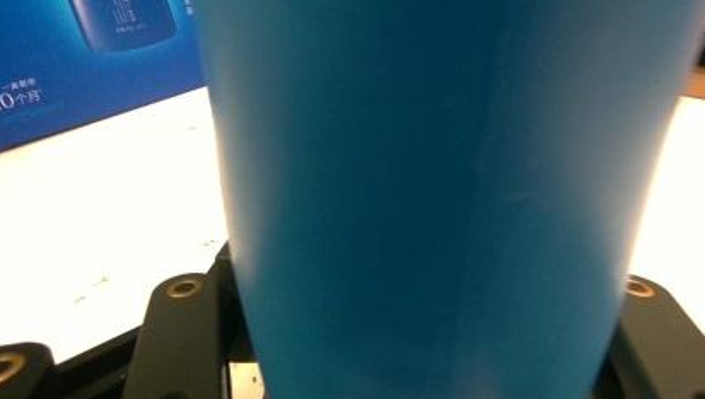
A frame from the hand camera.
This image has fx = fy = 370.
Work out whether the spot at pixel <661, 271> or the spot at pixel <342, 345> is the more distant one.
the spot at pixel <661, 271>
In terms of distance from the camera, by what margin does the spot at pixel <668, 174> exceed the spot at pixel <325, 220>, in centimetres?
~15.0 centimeters
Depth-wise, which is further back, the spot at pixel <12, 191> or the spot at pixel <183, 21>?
the spot at pixel <183, 21>
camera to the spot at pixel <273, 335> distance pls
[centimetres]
~6.4 centimeters
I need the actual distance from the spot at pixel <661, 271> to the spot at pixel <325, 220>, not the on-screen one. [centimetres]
~16.2 centimeters
